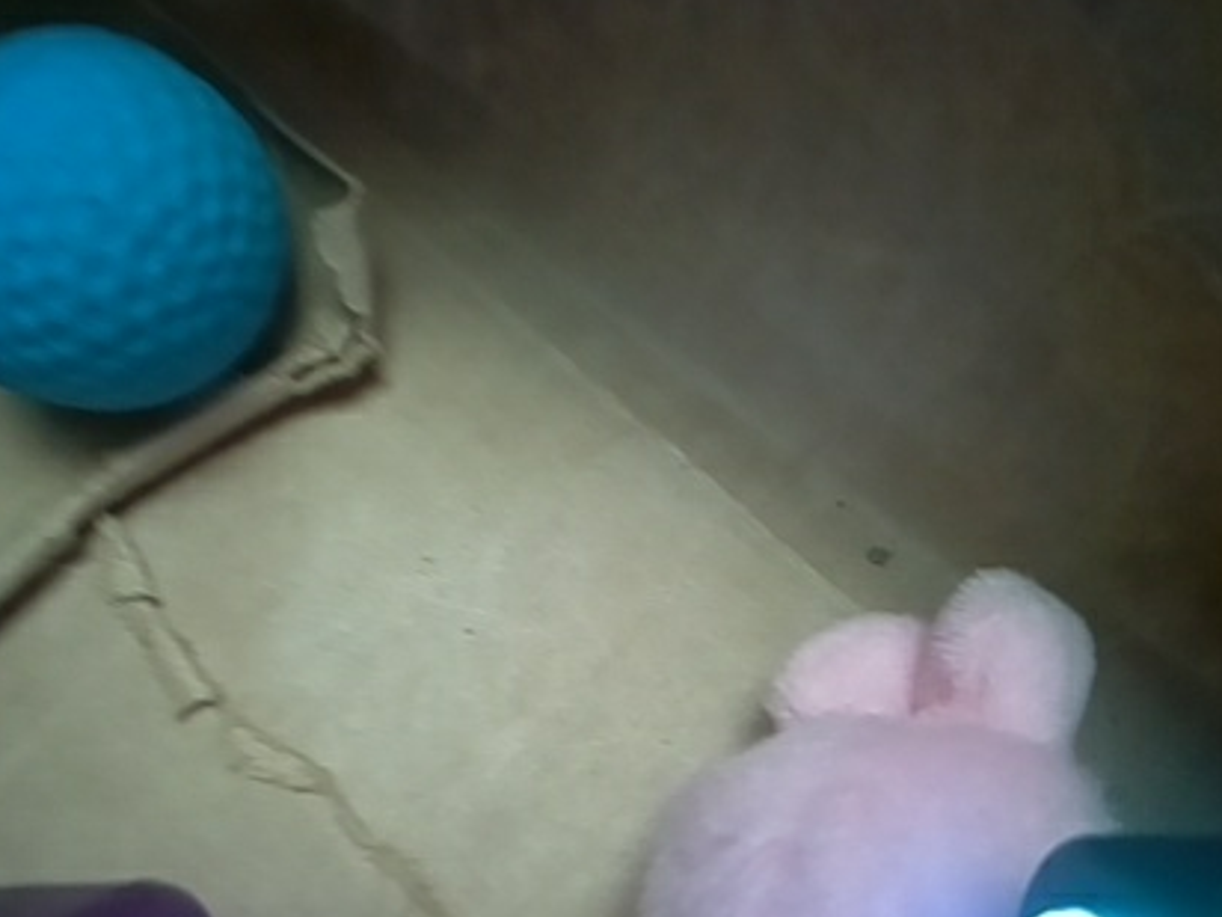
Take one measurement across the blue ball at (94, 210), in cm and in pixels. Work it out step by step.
Physical size: about 3.9 cm
Opposite edges: (94, 31), (94, 408)
Size in pixels = 408 - 31 = 377 px
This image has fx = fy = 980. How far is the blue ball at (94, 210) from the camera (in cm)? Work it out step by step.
Distance from the camera = focal length * physical size / size in pixels = 980 * 3.9 / 377 = 10.1 cm
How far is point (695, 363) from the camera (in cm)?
13.1
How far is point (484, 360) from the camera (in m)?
0.132
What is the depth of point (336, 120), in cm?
14.0
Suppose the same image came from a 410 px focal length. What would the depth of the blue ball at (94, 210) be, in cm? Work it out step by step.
Distance from the camera = focal length * physical size / size in pixels = 410 * 3.9 / 377 = 4.2 cm
